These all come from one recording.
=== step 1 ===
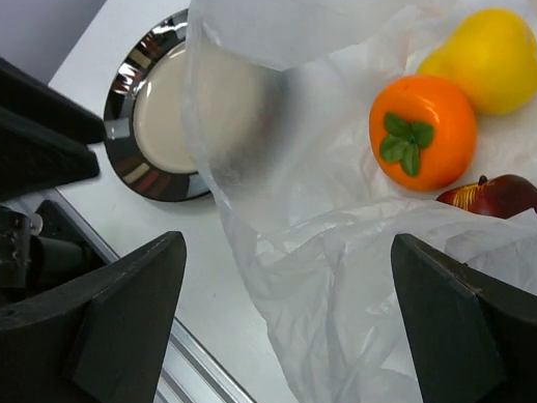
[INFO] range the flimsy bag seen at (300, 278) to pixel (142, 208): 0.195 meters
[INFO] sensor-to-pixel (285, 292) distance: 0.346 meters
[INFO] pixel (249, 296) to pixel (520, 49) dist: 0.278 meters
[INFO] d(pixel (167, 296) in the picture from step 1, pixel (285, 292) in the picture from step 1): 0.222 meters
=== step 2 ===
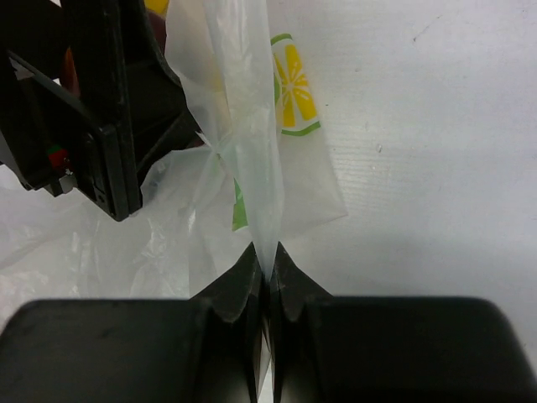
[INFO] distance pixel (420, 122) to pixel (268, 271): 0.137 meters
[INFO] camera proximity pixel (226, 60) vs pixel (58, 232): pixel (226, 60)
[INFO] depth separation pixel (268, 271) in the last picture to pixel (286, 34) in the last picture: 0.105 meters
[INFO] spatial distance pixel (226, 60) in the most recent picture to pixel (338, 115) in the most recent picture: 0.083 meters
